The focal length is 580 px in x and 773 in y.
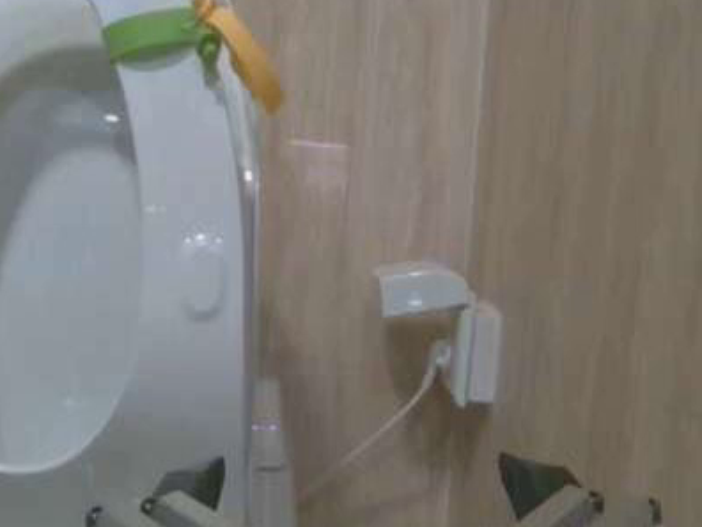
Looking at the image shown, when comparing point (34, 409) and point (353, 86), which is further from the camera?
point (353, 86)

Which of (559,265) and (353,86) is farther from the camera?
(353,86)

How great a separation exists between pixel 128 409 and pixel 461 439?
563 millimetres

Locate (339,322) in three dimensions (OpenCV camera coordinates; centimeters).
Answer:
(-1.7, 6.5, 84.4)

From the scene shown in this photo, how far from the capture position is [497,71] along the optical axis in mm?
826

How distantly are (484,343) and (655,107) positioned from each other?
337mm

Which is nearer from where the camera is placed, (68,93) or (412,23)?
(68,93)

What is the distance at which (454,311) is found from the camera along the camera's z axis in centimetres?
82.0

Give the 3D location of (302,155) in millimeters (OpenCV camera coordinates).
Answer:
(-70, -114, 829)

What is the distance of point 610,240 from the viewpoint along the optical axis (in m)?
0.550

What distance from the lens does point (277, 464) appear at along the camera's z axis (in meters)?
0.643

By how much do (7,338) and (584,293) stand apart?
558 mm

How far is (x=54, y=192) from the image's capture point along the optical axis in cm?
53.6

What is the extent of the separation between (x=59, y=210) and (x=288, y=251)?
13.86 inches

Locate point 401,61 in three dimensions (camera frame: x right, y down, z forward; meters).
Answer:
(0.071, -0.213, 0.828)

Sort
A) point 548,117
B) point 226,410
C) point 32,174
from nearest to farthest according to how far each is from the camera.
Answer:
point 226,410
point 32,174
point 548,117

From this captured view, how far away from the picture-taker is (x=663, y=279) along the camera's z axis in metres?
0.468

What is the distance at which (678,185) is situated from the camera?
457 mm

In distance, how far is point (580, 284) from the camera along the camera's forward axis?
1.974ft

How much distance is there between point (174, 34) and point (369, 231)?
41.7cm

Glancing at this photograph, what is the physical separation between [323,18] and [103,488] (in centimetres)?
56.8

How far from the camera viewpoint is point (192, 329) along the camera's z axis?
0.423m

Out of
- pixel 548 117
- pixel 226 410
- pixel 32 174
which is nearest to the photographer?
pixel 226 410
